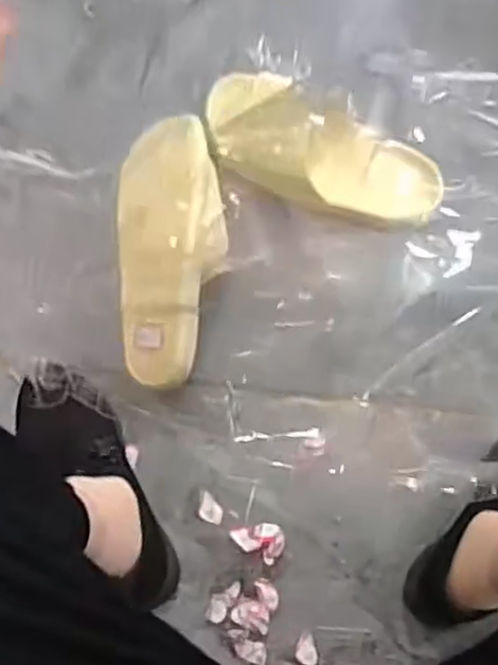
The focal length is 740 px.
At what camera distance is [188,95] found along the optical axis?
884mm

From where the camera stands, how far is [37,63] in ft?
2.896

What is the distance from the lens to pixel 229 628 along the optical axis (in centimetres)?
71.4

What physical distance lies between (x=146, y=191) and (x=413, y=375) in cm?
31.6

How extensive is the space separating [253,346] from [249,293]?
5.4 cm

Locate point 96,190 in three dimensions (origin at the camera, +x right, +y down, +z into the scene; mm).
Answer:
(-154, -141, 866)

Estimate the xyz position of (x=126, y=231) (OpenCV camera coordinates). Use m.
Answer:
(-0.113, -0.089, 0.775)

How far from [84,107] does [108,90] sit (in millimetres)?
31

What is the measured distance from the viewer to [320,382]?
789mm

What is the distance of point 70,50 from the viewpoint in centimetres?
88.5

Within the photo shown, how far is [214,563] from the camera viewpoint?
73.9 centimetres

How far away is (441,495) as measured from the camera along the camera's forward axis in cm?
72.8

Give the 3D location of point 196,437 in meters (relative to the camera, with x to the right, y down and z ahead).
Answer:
(-0.052, 0.110, 0.768)

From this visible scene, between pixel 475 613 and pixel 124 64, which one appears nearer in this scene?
pixel 475 613

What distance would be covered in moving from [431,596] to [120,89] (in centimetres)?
61.9

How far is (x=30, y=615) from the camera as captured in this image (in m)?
0.402

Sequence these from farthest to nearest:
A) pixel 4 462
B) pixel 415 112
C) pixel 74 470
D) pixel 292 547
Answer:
pixel 415 112 → pixel 292 547 → pixel 74 470 → pixel 4 462

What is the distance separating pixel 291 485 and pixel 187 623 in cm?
17.4

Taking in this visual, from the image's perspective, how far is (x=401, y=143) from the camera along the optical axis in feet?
2.648

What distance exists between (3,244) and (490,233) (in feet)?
1.649

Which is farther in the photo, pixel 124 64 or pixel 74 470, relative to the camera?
pixel 124 64

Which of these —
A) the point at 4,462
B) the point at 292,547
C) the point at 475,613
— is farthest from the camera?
the point at 292,547

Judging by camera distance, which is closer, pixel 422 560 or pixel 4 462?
pixel 4 462
